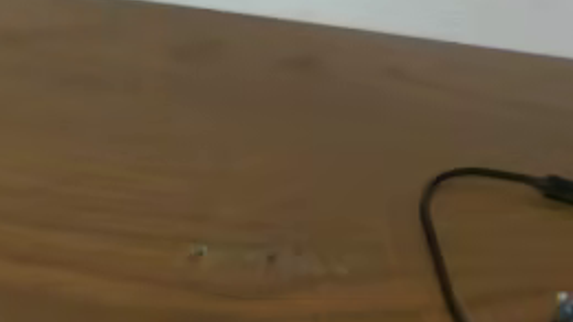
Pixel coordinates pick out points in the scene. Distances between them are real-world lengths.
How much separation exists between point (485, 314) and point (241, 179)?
5.66 inches

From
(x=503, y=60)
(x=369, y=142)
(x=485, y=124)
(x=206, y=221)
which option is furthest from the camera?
(x=503, y=60)

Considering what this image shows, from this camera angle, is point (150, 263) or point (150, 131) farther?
point (150, 131)

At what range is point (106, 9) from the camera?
0.568 m

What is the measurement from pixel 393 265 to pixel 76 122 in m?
0.203

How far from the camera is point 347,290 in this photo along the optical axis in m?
0.361

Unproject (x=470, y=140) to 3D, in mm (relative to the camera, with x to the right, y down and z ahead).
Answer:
(122, -15, 512)

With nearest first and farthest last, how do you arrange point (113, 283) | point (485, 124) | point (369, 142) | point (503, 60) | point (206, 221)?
point (113, 283) → point (206, 221) → point (369, 142) → point (485, 124) → point (503, 60)

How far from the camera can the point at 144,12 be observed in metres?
0.577

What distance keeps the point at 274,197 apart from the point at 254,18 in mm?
243

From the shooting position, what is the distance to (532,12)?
2.109 feet

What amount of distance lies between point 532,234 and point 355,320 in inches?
5.62

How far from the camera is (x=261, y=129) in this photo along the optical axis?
18.34 inches

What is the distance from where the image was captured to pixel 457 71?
1.973 feet

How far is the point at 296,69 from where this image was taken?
0.545 meters

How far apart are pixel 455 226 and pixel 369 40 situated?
23.8 cm

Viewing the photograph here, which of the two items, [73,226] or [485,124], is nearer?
[73,226]

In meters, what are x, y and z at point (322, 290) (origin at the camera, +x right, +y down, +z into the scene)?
(0.016, 0.062, 0.357)

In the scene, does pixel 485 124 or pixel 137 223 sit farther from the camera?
pixel 485 124

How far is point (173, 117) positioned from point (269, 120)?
2.59 inches

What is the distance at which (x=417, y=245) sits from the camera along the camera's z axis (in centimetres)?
40.2

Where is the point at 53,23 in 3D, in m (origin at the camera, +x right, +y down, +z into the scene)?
(-0.179, -0.106, 0.527)

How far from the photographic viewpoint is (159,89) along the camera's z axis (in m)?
0.481
